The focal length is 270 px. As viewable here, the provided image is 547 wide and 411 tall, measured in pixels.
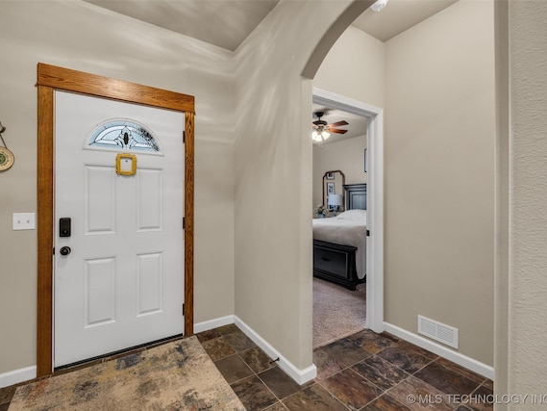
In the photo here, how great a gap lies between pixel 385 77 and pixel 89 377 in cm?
345

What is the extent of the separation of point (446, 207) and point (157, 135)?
8.15 ft

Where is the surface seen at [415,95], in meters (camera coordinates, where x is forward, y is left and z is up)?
(2.29, -1.23, 0.95)

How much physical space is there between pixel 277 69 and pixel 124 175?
149 cm

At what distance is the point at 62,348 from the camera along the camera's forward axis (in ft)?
6.49

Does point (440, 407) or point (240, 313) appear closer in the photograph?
point (440, 407)

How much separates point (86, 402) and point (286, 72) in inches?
98.8

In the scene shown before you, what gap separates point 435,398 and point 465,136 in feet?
5.92

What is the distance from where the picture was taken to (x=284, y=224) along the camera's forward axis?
197 cm

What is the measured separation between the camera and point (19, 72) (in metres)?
1.85

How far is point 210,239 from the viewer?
2613mm

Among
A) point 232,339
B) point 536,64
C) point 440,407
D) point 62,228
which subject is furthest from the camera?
point 232,339

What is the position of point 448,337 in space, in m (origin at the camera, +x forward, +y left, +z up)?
(2.07, -1.37, -1.03)

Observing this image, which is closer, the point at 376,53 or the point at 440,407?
the point at 440,407

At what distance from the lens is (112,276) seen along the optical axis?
2.16 meters

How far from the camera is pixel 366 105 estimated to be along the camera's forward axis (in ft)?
7.93

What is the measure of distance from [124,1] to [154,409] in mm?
2858

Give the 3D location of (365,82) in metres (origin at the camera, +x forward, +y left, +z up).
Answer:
(2.43, -0.85, 1.13)

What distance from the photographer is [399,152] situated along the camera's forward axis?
2422 mm

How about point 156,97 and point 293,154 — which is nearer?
point 293,154

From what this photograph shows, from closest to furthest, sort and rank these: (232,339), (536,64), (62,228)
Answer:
1. (536,64)
2. (62,228)
3. (232,339)

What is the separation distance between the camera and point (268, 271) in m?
2.18

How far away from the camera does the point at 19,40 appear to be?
185 cm
